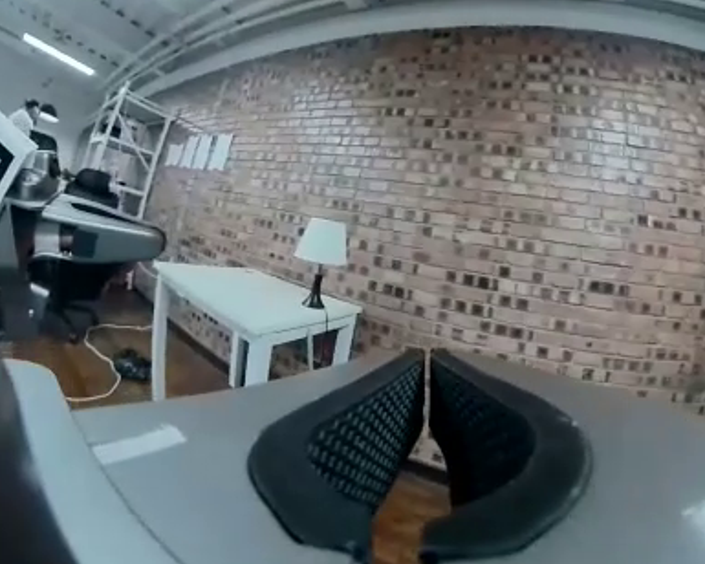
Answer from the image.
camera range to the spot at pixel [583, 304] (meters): 0.831
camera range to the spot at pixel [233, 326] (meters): 0.868
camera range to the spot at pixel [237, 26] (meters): 1.593
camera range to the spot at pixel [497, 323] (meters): 1.012
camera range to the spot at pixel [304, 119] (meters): 1.503
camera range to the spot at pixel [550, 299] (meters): 0.899
